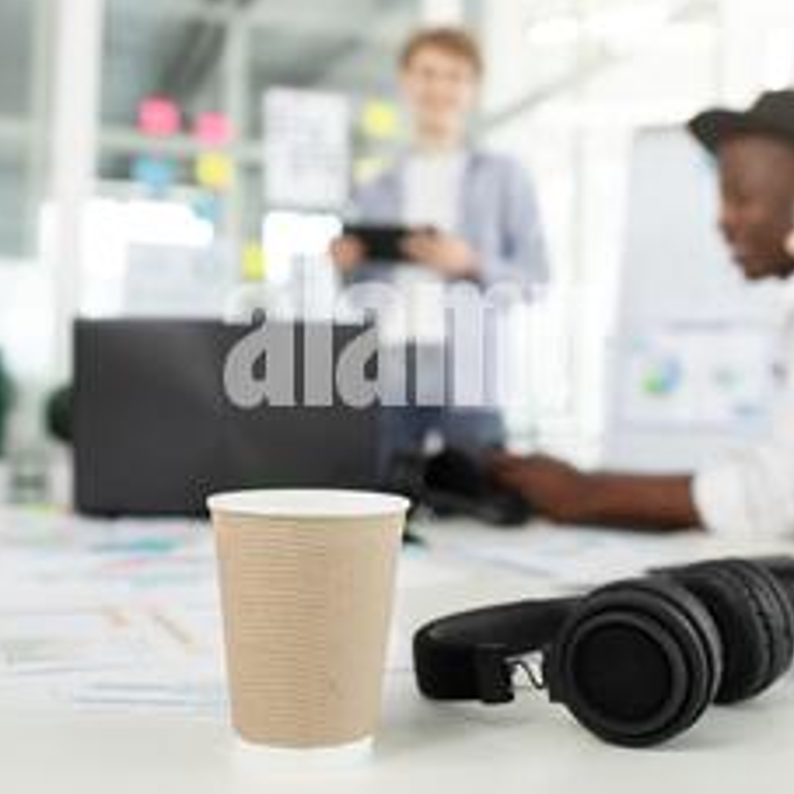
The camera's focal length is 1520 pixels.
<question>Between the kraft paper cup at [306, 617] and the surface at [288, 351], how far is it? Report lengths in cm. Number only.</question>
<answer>75.1</answer>
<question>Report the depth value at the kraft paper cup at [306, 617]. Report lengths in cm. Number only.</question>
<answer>67.2</answer>
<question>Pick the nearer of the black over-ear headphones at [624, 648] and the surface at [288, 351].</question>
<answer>black over-ear headphones at [624, 648]</answer>
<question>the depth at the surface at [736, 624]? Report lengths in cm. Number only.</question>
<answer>77.3</answer>
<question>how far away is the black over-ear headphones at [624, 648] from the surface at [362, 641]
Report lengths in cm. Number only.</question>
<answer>13.6</answer>
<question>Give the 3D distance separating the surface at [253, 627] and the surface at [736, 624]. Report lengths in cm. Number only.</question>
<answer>25.4</answer>
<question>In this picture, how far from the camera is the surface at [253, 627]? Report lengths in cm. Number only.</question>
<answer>68.1</answer>
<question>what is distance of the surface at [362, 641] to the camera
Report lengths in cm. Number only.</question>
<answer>68.3</answer>
